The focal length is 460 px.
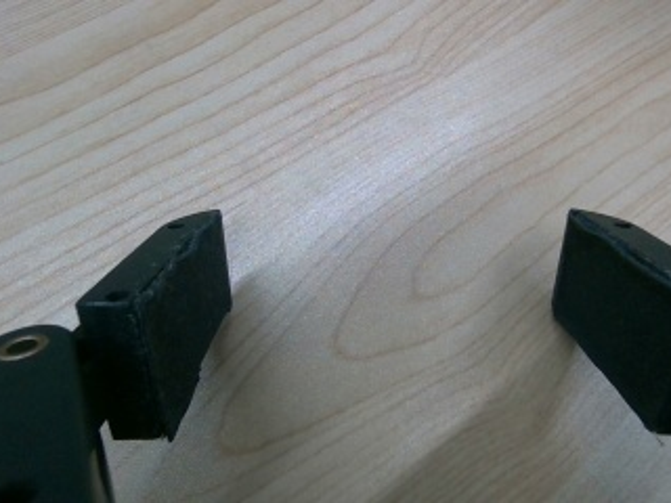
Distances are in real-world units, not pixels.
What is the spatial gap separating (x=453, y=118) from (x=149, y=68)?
8.9 centimetres

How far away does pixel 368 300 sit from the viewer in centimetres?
10.4

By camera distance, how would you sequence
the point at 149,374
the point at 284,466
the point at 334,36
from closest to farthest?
the point at 149,374 → the point at 284,466 → the point at 334,36

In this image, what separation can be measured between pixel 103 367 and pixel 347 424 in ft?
0.158

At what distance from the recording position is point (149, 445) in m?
0.093

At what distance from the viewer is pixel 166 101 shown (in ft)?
0.427

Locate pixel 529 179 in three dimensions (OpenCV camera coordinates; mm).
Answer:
(50, -19, 115)

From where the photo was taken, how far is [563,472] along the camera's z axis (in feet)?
0.283

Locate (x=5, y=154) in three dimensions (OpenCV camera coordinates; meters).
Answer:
(-0.086, -0.026, 0.124)

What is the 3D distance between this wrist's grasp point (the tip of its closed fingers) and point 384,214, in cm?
1.2

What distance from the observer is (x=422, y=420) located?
9.2 centimetres

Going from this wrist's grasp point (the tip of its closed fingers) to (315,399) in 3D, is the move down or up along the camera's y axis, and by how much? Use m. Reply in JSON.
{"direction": "down", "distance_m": 0.029}

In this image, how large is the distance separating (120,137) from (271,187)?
0.045m

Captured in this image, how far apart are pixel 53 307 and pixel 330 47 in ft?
0.333

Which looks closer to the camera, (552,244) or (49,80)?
(552,244)

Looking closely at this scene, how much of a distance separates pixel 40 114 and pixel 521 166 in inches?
5.16

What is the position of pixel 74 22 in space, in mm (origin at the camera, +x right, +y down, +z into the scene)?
(-80, -71, 144)

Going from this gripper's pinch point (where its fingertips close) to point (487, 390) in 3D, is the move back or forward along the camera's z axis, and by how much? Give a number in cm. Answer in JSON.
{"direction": "back", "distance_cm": 1.7}

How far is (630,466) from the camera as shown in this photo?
0.086 meters

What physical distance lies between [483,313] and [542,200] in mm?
35

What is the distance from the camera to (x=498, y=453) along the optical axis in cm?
8.8

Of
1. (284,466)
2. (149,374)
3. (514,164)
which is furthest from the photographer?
(514,164)

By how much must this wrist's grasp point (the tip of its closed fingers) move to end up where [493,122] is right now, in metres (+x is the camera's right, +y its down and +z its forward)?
(0.027, -0.038, 0.012)

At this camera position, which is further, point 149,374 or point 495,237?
point 495,237

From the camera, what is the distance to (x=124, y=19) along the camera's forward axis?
14.4 cm

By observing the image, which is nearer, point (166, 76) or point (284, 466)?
point (284, 466)

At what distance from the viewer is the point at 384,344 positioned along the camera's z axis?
0.099 m
